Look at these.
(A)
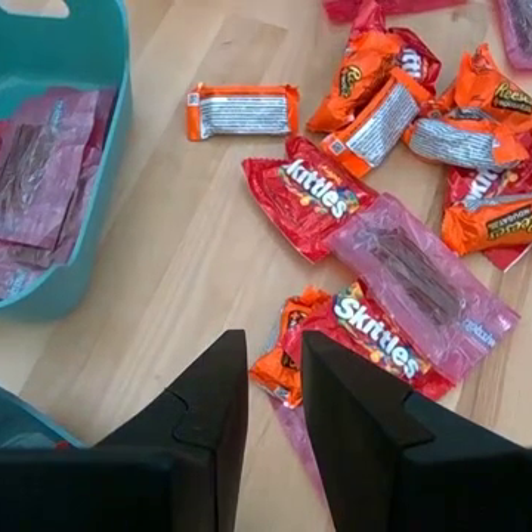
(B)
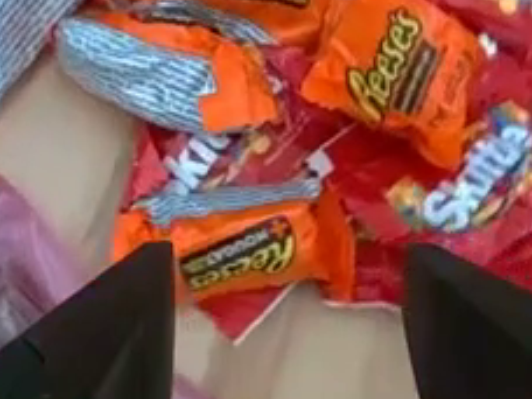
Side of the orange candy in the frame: right.
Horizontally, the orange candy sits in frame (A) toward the right.
